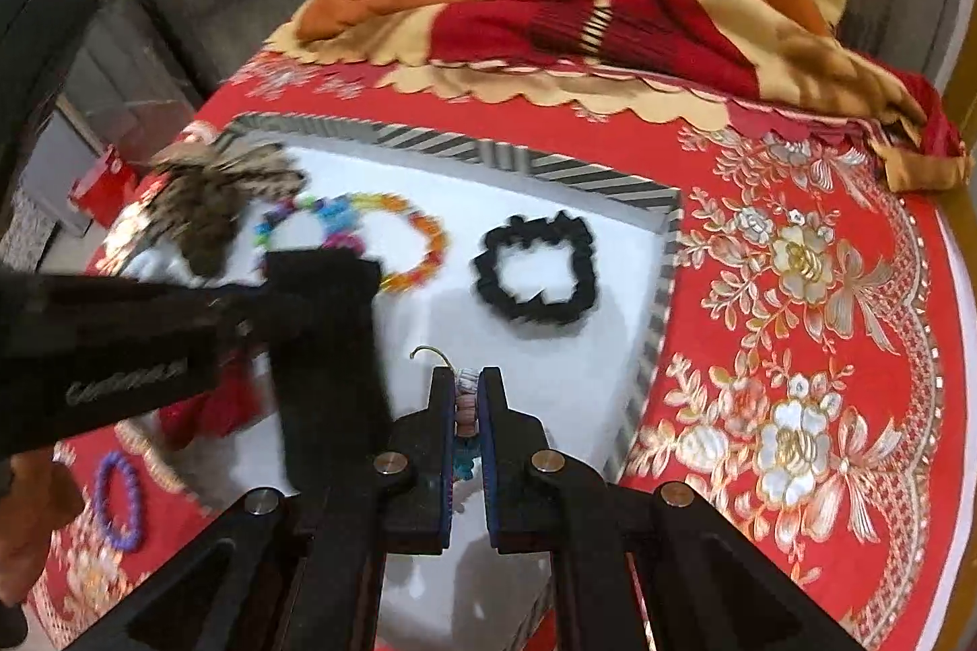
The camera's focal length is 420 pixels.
Relative to the camera, the black scrunchie sits at a depth of 207 mm.
The black scrunchie is roughly 57 mm across.
